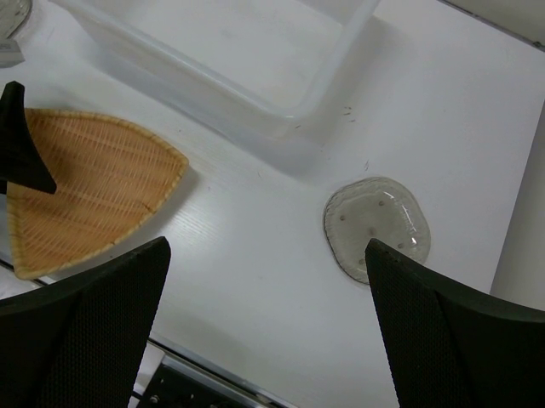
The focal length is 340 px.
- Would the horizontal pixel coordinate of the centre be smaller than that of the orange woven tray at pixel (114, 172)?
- no
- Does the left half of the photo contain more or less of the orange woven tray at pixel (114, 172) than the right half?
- more
